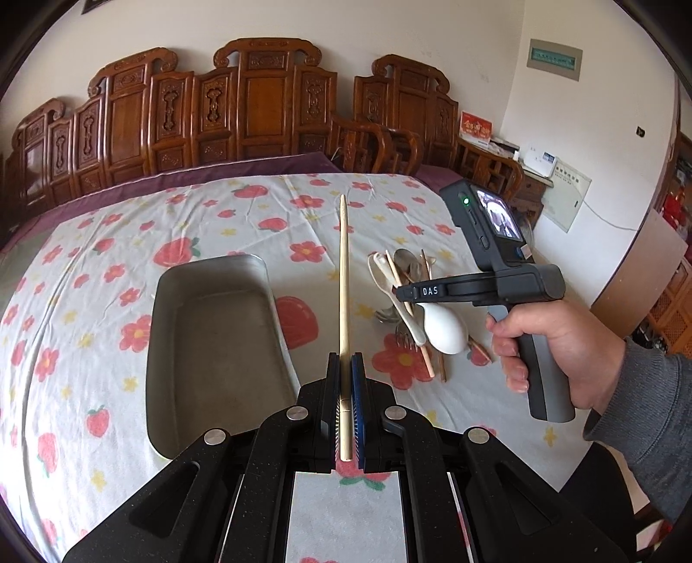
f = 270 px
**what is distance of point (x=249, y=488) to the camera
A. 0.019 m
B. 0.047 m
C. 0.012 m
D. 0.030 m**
B.

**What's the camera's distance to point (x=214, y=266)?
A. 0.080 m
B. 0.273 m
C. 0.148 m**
B.

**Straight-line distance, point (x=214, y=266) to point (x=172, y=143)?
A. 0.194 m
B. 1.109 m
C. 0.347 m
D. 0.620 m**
B.

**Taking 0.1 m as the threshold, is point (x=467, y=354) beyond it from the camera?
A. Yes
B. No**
A.

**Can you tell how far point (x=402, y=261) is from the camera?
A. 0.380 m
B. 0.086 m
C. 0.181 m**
A.

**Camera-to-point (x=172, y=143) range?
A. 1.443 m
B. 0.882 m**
B.

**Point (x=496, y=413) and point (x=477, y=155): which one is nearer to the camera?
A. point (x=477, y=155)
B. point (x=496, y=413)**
B.

